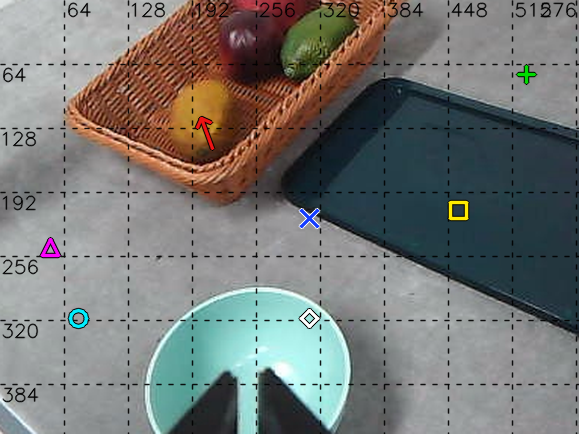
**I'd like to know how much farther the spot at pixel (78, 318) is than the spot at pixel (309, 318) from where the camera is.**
8.6 cm

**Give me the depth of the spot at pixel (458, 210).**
50.7 cm

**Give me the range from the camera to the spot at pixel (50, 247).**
55.9 cm

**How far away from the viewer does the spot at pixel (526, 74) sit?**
59.8 cm

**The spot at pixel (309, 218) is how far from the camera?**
53.3 cm

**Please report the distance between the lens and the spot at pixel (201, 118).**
54.9 cm

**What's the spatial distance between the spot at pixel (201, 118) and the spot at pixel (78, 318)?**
18.5 cm

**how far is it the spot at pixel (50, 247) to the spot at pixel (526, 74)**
42.8 cm

